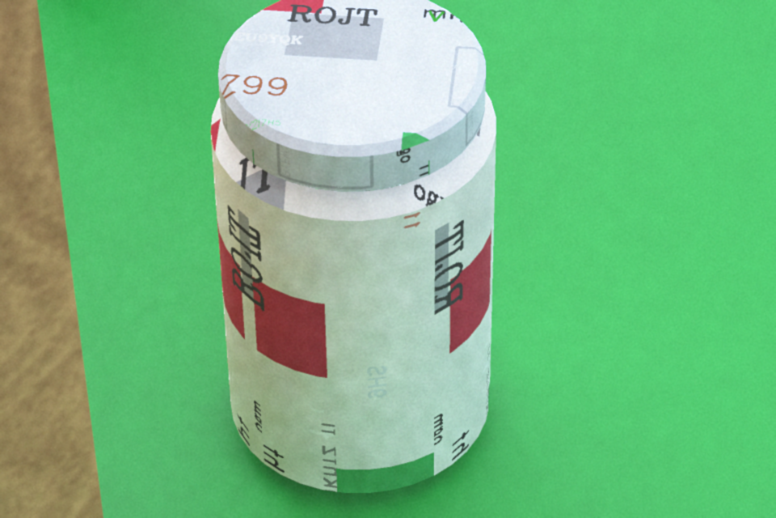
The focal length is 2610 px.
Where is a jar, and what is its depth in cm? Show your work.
Pixel: (356, 239)
Endpoints: (219, 246), (492, 246)
Span in pixels = 492 - 219 = 273 px
Physical span ≈ 7.0 cm
Distance from the camera = focal length × physical span / span in pixels = 2610 × 7.0 / 273 = 66.9 cm
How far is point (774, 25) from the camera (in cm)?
85.1
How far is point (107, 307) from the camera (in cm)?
75.9
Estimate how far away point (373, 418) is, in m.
0.678
